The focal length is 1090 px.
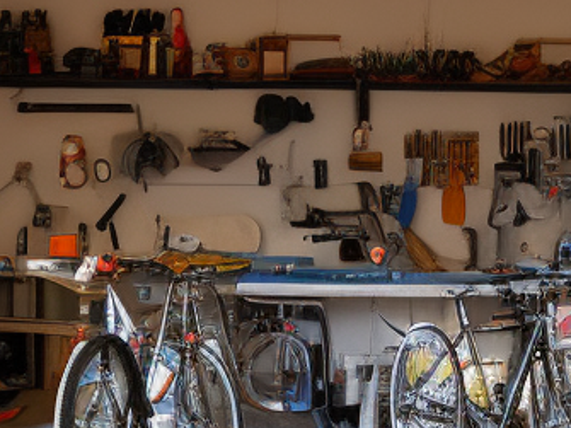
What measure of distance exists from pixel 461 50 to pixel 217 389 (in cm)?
414

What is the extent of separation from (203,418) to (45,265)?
3.77 feet

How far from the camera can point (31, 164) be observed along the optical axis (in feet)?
26.8

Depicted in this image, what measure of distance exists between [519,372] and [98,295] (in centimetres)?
237

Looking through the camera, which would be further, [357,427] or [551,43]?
[551,43]

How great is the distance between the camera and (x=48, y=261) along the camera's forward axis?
5137 mm

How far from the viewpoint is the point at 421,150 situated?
7831 millimetres

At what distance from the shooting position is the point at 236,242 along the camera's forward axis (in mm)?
7916

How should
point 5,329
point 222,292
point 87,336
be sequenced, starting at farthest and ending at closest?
point 5,329
point 222,292
point 87,336

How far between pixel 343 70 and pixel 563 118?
5.33ft

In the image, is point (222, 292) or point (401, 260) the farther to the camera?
point (401, 260)

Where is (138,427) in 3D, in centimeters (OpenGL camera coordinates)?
(-57, -85, -443)

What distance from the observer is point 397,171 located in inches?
310

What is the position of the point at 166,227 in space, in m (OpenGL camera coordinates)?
(-0.83, -0.10, -7.89)

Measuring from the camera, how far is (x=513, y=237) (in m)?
7.74

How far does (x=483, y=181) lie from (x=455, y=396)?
3.65 m

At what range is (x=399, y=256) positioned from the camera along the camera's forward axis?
779 cm

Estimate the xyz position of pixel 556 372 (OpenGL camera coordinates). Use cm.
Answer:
(100, -59, -395)

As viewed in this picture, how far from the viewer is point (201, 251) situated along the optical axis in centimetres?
783

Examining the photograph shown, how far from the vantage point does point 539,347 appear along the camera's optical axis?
3962 mm

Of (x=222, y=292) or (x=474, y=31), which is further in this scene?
(x=474, y=31)

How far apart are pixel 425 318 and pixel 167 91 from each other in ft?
8.94

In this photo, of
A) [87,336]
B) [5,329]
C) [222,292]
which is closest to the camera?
[87,336]
